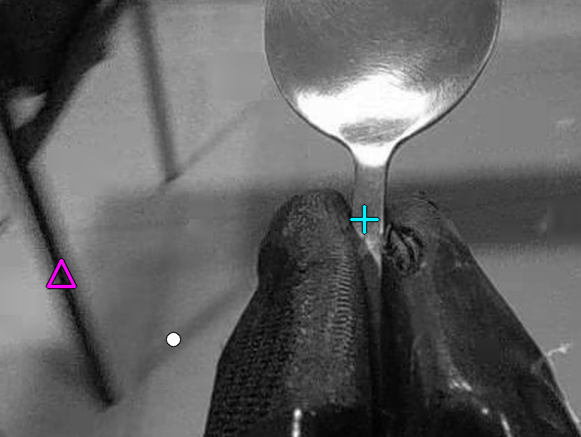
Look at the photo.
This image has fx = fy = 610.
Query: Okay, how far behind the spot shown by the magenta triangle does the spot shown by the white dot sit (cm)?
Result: around 25.3cm
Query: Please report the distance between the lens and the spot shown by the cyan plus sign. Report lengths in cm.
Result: around 9.6cm
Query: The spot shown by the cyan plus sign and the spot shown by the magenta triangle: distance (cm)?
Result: around 73.0cm
